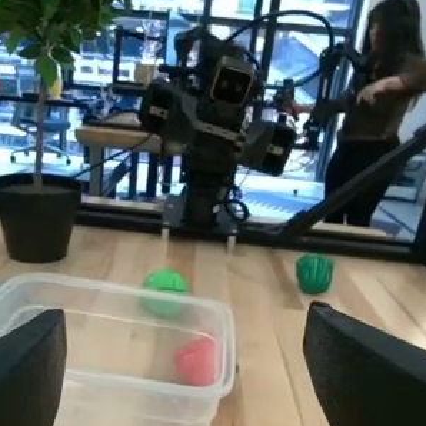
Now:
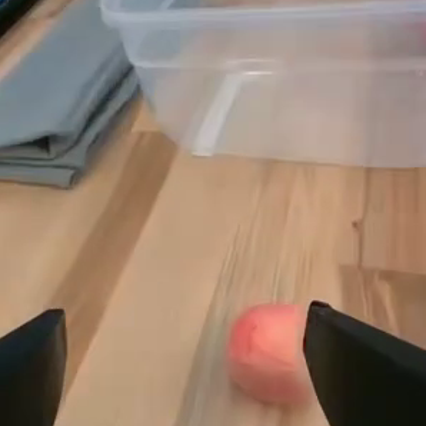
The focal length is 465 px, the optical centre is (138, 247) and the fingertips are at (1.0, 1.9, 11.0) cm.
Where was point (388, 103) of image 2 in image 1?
out of view
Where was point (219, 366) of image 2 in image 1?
out of view
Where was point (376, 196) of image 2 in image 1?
out of view
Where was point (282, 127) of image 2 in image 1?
out of view
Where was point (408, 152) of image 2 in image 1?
out of view
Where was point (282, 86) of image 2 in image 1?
[78, 414]
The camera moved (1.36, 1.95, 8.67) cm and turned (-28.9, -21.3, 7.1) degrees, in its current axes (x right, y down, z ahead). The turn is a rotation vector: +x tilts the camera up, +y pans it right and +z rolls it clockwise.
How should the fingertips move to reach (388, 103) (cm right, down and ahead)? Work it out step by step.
Same point in image 1: out of view, so can't triangulate
Depth ≈ 18.7 cm
Right of the camera = (x − centre x) × depth ÷ focal length = (388 − 138) × 18.7 ÷ 465 = 10.1 cm
Down from the camera = (y − centre y) × depth ÷ focal length = (103 − 247) × 18.7 ÷ 465 = -5.8 cm
From the fingertips = (right, down, depth) − fingertips = (10.1, -5.8, 18.7) − (1.0, 1.9, 11.0) = (9.1, -7.7, 7.7) cm
Is that point where the fingertips would close? no
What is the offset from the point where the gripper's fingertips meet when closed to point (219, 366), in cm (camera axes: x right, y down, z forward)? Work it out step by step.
Same point in image 1: out of view, so can't triangulate
Depth ≈ 17.6 cm
Right of the camera = (x − centre x) × depth ÷ focal length = (219 − 138) × 17.6 ÷ 465 = 3.1 cm
Down from the camera = (y − centre y) × depth ÷ focal length = (366 − 247) × 17.6 ÷ 465 = 4.5 cm
From the fingertips = (right, down, depth) − fingertips = (3.1, 4.5, 17.6) − (1.0, 1.9, 11.0) = (2.1, 2.6, 6.6) cm
Is that point where the fingertips would close? no
